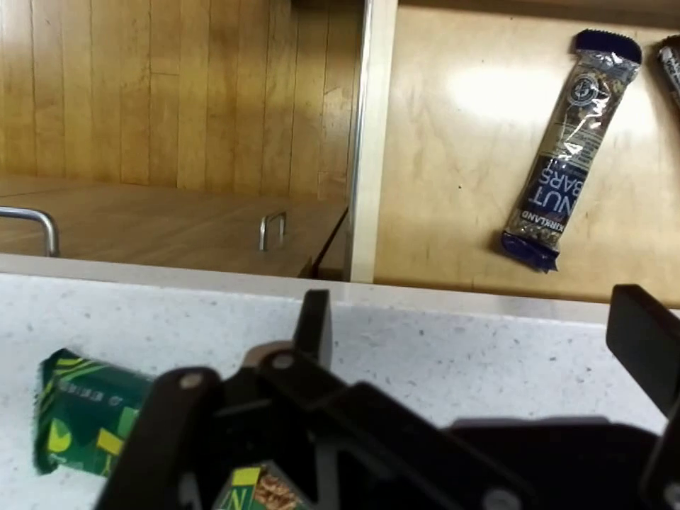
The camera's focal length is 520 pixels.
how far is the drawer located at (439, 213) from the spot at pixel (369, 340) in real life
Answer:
0.166 m.
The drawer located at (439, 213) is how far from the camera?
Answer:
0.365 m.
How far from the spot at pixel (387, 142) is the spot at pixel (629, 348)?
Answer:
0.245 m.
